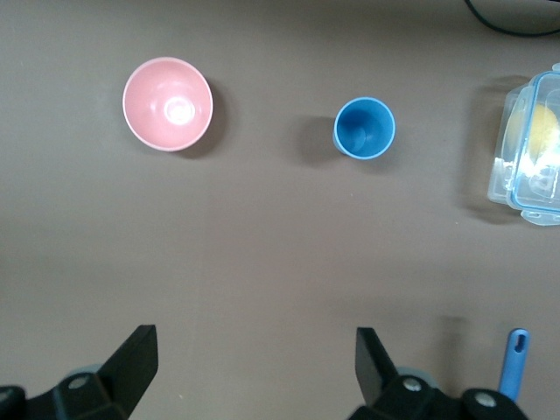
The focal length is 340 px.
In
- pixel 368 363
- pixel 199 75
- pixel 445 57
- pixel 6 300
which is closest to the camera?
pixel 368 363

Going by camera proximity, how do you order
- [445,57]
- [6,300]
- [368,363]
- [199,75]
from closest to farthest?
[368,363]
[199,75]
[445,57]
[6,300]

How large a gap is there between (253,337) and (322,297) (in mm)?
142

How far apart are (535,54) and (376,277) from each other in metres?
0.450

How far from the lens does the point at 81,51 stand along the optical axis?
54.8 centimetres

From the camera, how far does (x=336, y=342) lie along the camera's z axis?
0.599 metres

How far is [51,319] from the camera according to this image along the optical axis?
595mm

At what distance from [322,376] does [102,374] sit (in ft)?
1.853

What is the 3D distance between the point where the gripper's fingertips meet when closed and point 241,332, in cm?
46.3

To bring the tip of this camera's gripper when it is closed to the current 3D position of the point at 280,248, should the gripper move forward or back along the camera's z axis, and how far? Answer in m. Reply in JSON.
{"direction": "forward", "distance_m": 0.417}

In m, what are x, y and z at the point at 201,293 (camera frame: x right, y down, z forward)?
(-0.140, 0.143, 0.589)

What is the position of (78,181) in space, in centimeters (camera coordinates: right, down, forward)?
(-34.6, -5.1, 57.0)

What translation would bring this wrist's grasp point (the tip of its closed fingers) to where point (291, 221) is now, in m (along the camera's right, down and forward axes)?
(0.027, -0.042, 0.413)

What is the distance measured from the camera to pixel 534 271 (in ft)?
1.927

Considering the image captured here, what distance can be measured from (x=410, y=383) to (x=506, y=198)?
20.47 inches

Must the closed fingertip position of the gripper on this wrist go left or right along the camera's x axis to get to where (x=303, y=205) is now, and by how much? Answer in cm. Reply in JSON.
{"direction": "right", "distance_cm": 4.6}

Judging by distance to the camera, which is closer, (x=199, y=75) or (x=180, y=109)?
(x=199, y=75)

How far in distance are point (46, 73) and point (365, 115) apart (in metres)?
0.520

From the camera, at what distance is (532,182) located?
1.660 ft

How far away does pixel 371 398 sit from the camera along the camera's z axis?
0.120m

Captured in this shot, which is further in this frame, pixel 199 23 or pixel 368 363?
pixel 199 23

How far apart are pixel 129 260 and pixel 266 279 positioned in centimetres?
23.9

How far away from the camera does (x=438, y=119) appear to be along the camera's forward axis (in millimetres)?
560

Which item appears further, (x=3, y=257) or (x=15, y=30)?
(x=3, y=257)

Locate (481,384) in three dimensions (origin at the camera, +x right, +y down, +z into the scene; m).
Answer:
(0.362, 0.314, 0.609)

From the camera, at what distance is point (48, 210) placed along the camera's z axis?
1.885 feet

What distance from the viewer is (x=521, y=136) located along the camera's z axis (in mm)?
491
